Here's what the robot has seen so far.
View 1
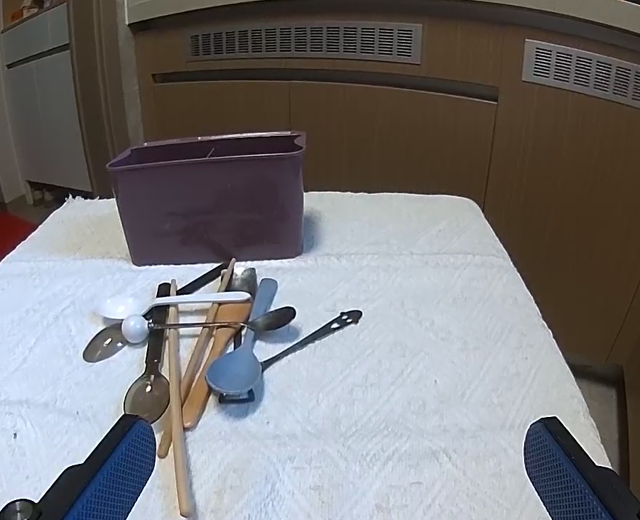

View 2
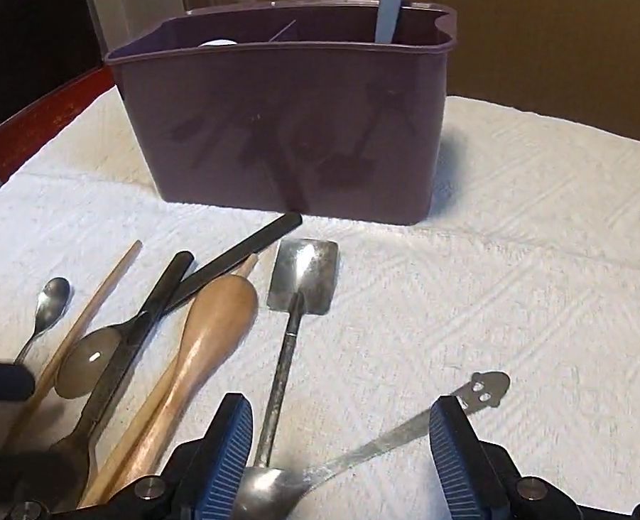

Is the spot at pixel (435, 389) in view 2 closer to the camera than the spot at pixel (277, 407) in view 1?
Yep.

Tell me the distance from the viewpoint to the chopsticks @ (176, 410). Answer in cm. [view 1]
25.1

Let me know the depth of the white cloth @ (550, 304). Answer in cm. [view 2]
20.0

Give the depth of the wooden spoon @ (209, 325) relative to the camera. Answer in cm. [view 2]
19.8

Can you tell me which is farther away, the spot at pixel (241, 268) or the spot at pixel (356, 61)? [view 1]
spot at pixel (356, 61)

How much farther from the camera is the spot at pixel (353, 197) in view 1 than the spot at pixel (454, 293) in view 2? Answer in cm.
34.6

